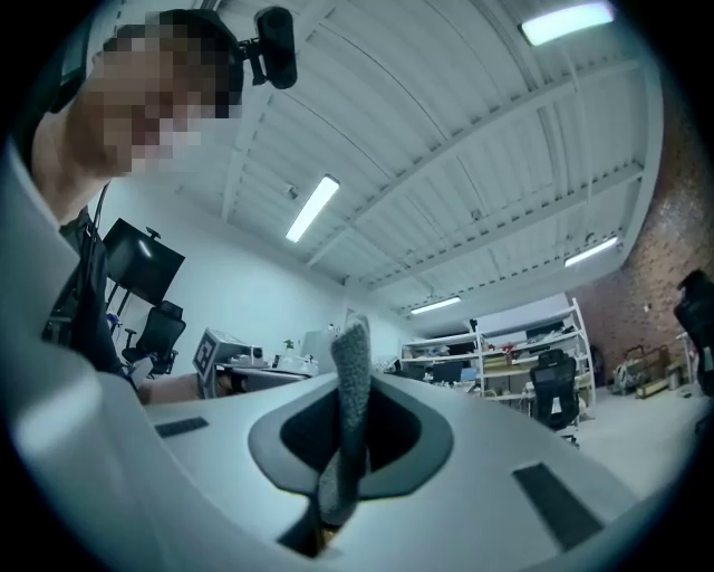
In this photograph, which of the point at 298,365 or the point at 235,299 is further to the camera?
the point at 235,299

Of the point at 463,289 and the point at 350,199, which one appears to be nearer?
the point at 350,199

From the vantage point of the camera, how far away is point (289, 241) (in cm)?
287.8

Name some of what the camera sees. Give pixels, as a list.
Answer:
- cloth [348,401]

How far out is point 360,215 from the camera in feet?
7.078

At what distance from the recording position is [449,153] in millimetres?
1281

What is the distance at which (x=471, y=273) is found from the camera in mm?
3002

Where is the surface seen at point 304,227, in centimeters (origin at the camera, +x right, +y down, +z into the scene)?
(-66.7, -74.3, 204.9)

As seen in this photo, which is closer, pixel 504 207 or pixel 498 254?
pixel 504 207

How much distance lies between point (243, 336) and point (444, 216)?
10.956 ft

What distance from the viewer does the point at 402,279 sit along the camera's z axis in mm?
3249

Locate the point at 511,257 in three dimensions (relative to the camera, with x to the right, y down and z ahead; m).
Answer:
(2.872, -0.509, 2.427)

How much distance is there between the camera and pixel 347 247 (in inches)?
113.93

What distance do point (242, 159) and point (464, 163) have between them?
259.5 cm

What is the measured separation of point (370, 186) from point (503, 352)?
11.387ft

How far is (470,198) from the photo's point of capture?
176.3cm

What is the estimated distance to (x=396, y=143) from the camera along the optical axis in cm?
142.9

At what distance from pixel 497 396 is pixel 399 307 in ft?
9.869
